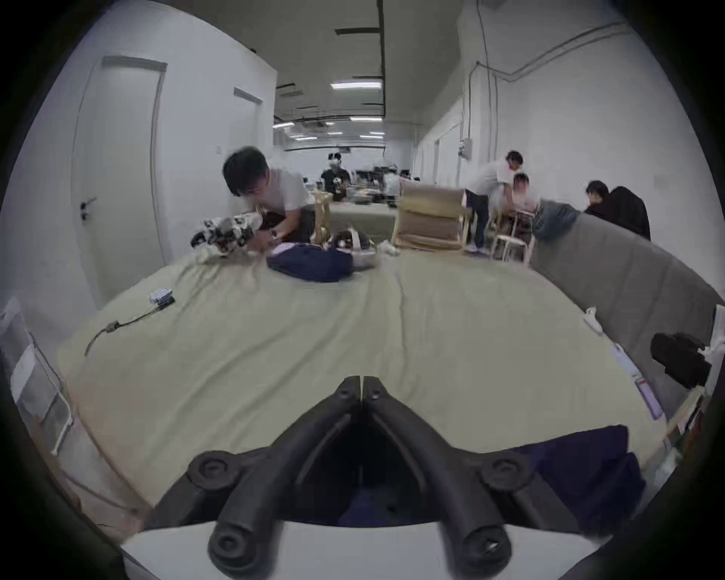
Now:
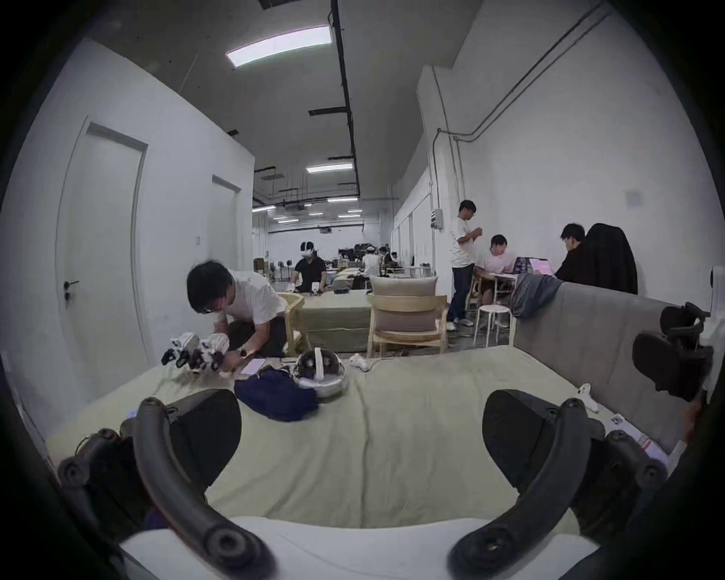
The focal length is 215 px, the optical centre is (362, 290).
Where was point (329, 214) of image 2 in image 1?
[349, 134]
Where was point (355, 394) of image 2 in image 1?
[387, 270]
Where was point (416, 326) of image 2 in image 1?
[439, 233]
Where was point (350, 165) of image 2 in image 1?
[378, 85]
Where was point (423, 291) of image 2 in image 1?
[450, 198]
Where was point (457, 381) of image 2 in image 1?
[479, 274]
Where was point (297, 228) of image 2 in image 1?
[315, 146]
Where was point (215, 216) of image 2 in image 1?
[235, 127]
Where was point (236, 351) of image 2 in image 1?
[267, 231]
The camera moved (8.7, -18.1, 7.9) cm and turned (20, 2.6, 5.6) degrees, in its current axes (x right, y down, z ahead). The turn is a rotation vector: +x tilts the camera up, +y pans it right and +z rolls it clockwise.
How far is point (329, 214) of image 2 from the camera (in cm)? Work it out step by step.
In image 1: (349, 134)
Lens distortion: too large to triangulate
Depth by eye ~ 780.1 cm
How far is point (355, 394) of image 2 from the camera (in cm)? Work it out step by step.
In image 1: (387, 270)
Lens distortion: too large to triangulate
Depth by eye ~ 70.6 cm
